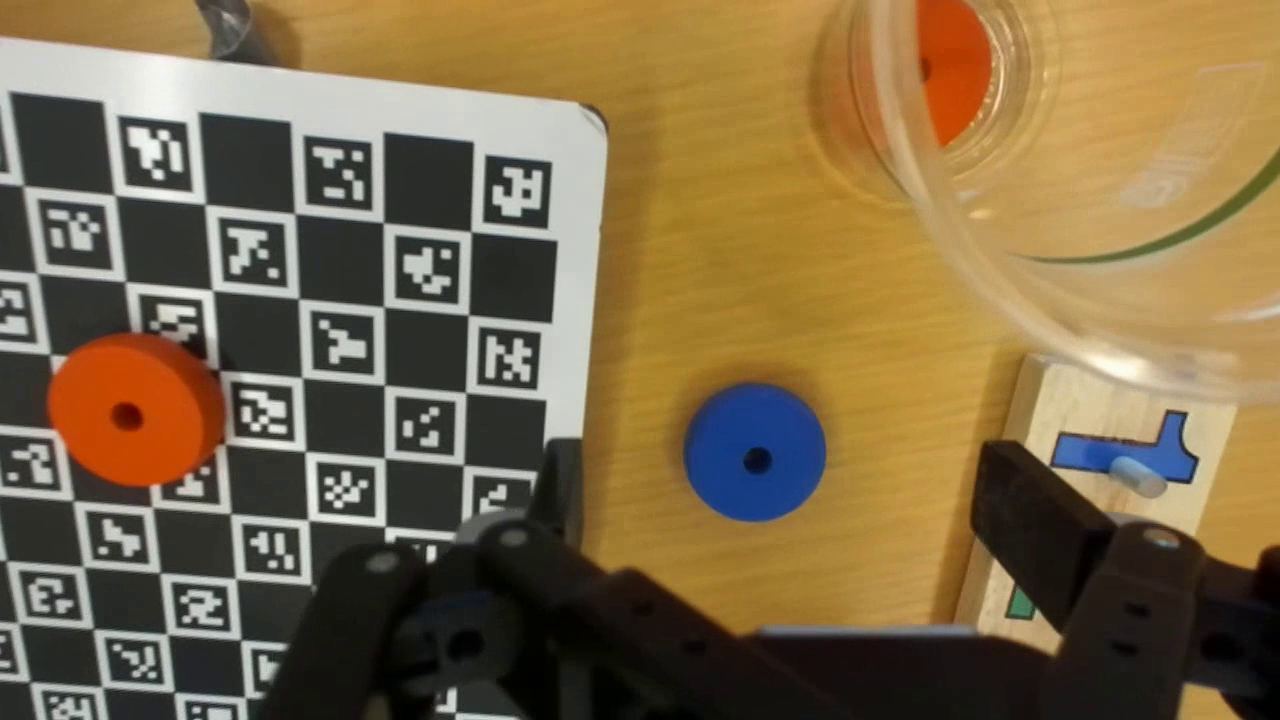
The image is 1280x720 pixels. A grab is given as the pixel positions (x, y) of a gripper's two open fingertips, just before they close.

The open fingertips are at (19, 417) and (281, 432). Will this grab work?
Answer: Yes

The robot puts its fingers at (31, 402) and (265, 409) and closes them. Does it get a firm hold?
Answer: Yes

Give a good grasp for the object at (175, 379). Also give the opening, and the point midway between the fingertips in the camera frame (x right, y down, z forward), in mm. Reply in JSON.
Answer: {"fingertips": [[60, 301], [228, 499]], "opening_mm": 60, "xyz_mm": [-121, 10, 180]}

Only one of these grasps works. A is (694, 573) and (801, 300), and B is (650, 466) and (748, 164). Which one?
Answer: A

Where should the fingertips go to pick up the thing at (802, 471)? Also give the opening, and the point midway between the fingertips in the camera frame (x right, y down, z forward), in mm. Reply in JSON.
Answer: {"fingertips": [[651, 486], [853, 403]], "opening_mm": 60, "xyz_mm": [30, 22, 202]}

